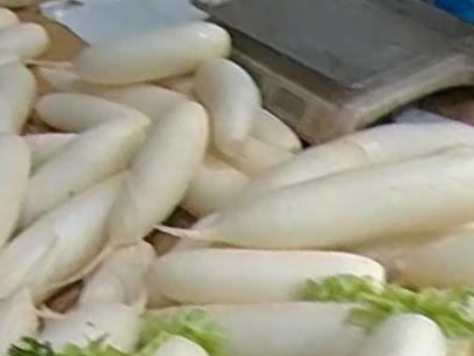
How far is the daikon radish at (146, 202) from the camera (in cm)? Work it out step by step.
Edges: (185, 99), (88, 273)
True size ≈ 21.5 cm
Size in pixels = √((185 − 88)² + (273 − 99)²) = 199 px
Focal length ≈ 760 px
Depth = focal length × true size / size in pixels = 760 × 21.5 / 199 = 82.1 cm
